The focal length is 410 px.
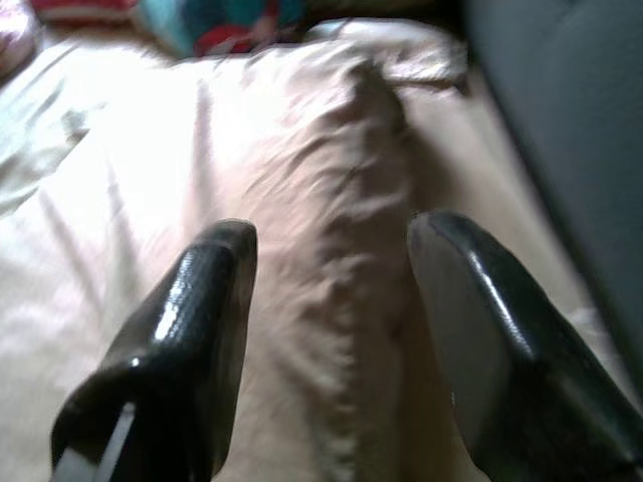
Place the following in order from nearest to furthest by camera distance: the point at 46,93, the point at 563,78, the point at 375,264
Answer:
the point at 375,264 → the point at 563,78 → the point at 46,93

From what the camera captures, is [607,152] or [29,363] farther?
[607,152]

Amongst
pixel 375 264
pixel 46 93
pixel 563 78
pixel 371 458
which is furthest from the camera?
pixel 46 93

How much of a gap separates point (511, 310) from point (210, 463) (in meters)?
0.054

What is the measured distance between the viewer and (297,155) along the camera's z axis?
322 mm

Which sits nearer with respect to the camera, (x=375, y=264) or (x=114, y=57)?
(x=375, y=264)

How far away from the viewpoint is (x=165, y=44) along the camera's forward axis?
862mm

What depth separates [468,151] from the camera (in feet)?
1.686

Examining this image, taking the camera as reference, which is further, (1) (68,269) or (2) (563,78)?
(2) (563,78)

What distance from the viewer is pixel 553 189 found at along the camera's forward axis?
16.45 inches

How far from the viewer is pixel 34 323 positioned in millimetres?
251

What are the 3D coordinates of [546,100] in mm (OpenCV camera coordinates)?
(238, -148, 420)

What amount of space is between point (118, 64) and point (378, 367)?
868 mm

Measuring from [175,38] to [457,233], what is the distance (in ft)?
2.561

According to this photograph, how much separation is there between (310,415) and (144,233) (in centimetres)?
18.4

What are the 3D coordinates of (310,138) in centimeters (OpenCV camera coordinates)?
(-0.9, -8.6, 33.5)

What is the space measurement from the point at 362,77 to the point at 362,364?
0.305 m

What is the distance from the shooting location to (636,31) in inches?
11.17

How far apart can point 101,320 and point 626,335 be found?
1.222ft

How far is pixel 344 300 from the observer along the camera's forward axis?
0.226 meters

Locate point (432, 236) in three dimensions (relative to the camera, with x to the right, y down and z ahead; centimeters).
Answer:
(2.4, -0.1, 8.6)

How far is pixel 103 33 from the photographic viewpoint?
94.3 centimetres

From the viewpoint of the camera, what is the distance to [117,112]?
0.491 metres
